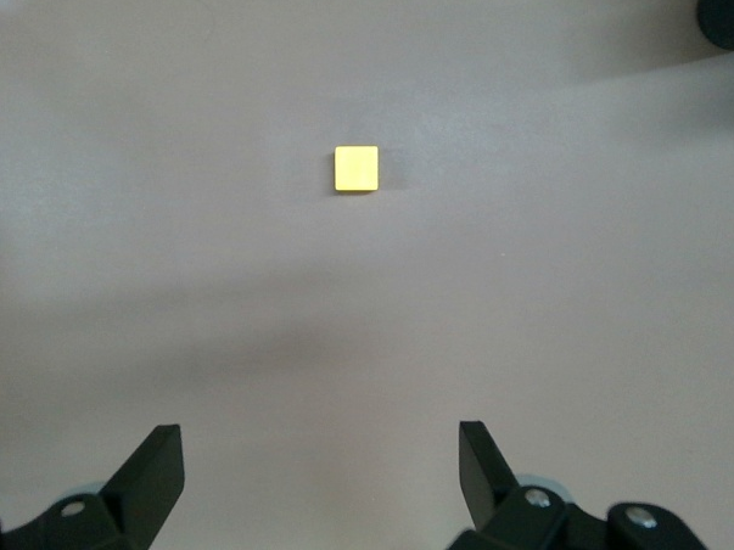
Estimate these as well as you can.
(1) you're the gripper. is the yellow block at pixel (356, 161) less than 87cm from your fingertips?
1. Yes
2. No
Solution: 1
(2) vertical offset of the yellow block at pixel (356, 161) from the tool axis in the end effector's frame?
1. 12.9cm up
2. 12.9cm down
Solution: 1
